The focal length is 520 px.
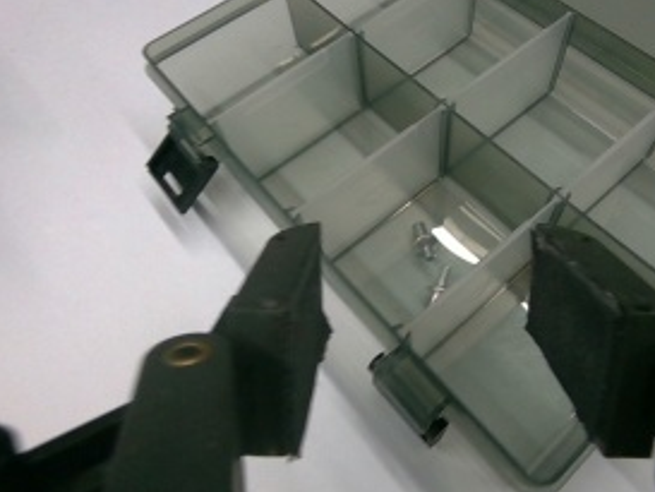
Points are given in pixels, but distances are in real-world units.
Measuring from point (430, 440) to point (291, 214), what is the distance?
0.076 meters

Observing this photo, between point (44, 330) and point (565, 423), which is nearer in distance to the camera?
point (565, 423)

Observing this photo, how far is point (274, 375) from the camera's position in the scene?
72 millimetres

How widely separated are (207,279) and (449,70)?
0.451 ft

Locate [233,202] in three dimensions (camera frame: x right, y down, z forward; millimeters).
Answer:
(-37, -17, 212)

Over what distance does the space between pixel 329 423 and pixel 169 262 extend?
8.7 cm

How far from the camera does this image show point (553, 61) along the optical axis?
0.192 meters

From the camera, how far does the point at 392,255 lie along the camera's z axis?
0.189 meters

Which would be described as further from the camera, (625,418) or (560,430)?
(560,430)

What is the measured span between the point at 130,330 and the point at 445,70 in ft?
0.548

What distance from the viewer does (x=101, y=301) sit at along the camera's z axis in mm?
201

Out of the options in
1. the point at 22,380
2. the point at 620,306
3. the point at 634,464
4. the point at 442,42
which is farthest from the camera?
the point at 442,42

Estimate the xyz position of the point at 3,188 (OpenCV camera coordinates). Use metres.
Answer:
(-0.136, -0.025, 0.235)

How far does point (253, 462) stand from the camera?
0.543ft

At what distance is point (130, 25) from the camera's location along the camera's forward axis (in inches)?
10.78

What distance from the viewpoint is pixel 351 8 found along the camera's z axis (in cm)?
24.3

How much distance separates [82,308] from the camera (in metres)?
0.201

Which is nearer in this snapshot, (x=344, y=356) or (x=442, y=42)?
(x=344, y=356)

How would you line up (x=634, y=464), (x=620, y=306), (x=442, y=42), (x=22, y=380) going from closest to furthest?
1. (x=620, y=306)
2. (x=634, y=464)
3. (x=22, y=380)
4. (x=442, y=42)

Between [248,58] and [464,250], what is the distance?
12.5 centimetres

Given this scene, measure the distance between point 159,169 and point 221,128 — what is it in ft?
0.129

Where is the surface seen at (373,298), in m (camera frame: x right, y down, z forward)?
(0.016, 0.018, 0.183)

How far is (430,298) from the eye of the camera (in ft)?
0.588
